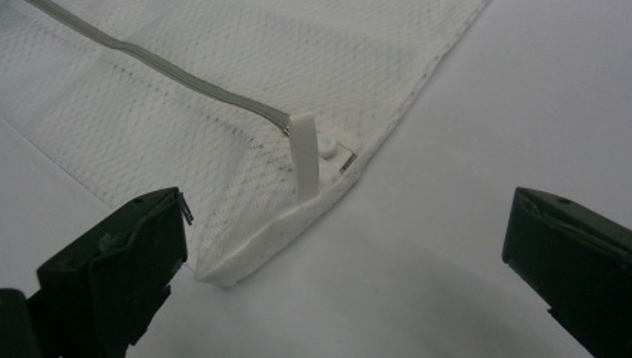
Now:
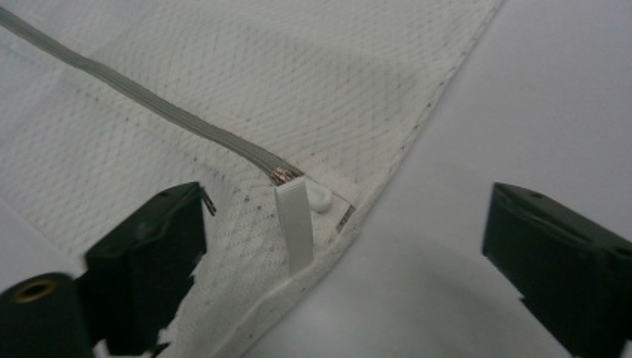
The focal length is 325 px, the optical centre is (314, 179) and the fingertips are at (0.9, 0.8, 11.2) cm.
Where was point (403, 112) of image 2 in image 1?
[402, 81]
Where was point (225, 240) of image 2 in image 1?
[243, 176]
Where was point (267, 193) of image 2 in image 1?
[280, 141]
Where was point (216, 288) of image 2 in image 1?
[234, 211]
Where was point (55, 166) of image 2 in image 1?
[93, 127]
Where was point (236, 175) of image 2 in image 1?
[252, 128]
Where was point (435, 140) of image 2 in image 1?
[430, 104]
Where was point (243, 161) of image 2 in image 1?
[259, 118]
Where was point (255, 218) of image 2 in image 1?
[269, 159]
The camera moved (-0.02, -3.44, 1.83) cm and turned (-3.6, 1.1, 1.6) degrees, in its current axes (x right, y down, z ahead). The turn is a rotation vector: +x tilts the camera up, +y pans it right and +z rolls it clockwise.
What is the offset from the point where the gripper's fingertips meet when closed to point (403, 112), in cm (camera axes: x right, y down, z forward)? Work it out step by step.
Same point in image 1: (402, 81)
Lens distortion: small
Without the rotation = (402, 81) rotated by (3.6, -1.1, -1.6) degrees = (394, 56)
Parallax in y = 56 - 112 = -56 px
Pixels from centre = 56 - 179 = -123 px
Depth = (focal length * move down - pixels from centre * move ahead) / parallax = (325 * (-3.44) - (-123) * 1.83) / (-56) = (-1118 - (-225.09)) / (-56) = -892.91 / (-56) = 15.9 cm
Right of the camera = (x - centre x) * depth / focal length = (403 - 314) * 15.9 / 325 = 4.4 cm
Down from the camera = (y - centre y) * depth / focal length = (112 - 179) * 15.9 / 325 = -3.3 cm
Offset = (right, down, depth) - fingertips = (4.4, -3.3, 15.9) - (0.9, 0.8, 11.2) = (3.5, -4.1, 4.7) cm
Between the fingers? no
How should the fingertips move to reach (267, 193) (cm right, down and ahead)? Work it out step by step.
Same point in image 1: (280, 141)
Lens distortion: small
Without the rotation = (280, 141) rotated by (3.6, -1.1, -1.6) degrees = (272, 121)
Parallax in y = 121 - 193 = -72 px
Pixels from centre = 121 - 179 = -58 px
Depth = (focal length * move down - pixels from centre * move ahead) / parallax = (325 * (-3.44) - (-58) * 1.83) / (-72) = (-1118 - (-106.14)) / (-72) = -1011.86 / (-72) = 14.1 cm
Right of the camera = (x - centre x) * depth / focal length = (267 - 314) * 14.1 / 325 = -2.0 cm
Down from the camera = (y - centre y) * depth / focal length = (193 - 179) * 14.1 / 325 = 0.6 cm
Offset = (right, down, depth) - fingertips = (-2.0, 0.6, 14.1) - (0.9, 0.8, 11.2) = (-2.9, -0.2, 2.9) cm
Between the fingers? no
